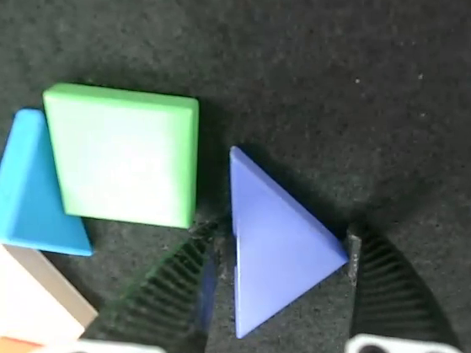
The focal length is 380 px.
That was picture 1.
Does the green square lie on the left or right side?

left

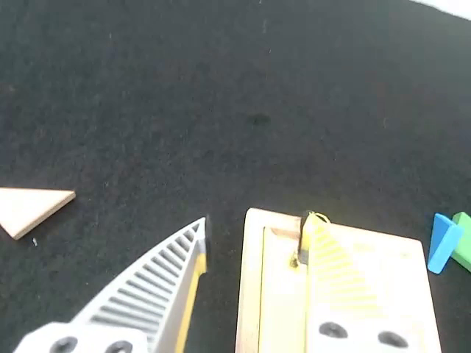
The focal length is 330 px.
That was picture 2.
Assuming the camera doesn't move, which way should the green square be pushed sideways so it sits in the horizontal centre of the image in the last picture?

left

